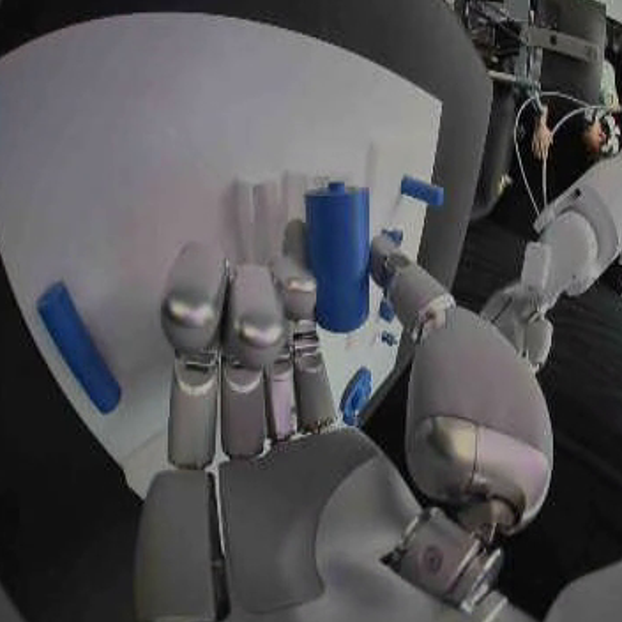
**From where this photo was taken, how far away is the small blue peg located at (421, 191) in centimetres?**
approximately 19.3 cm

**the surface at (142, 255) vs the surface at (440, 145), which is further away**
the surface at (440, 145)

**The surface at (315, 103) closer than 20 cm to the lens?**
yes

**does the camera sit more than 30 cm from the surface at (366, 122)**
no

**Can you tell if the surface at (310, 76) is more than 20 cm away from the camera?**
no

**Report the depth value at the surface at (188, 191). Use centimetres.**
approximately 9.8 cm

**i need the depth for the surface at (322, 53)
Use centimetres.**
approximately 11.0 cm

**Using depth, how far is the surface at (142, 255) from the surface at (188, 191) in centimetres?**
approximately 3.2 cm

